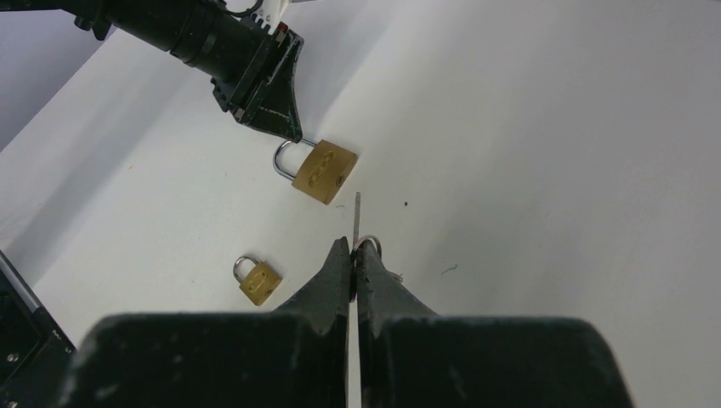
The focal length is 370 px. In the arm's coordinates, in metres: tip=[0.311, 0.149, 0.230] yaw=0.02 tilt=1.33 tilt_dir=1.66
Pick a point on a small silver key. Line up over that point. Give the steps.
Small silver key: at (357, 211)
Going straight down, the gripper lands at: (417, 319)
Offset right in the image ≈ -0.056 m
Offset up in the image ≈ 0.113 m
Image right, in the arm's axes = (cos(yaw), sin(yaw)) = (cos(0.02), sin(0.02)) = (1.000, 0.020)
Image up, in the arm's axes = (-sin(yaw), cos(yaw)) = (-0.020, 1.000)
Move = offset right × image right + offset up × image up = -0.056 × (1.000, 0.020) + 0.113 × (-0.020, 1.000) = (-0.058, 0.112) m
New position = tip + move = (0.311, 0.149) + (-0.058, 0.112) = (0.253, 0.261) m
Length of the move = √((-0.058)² + 0.112²) = 0.126 m
Already lined up (within 0.02 m)? 0.126 ≥ 0.02, so no
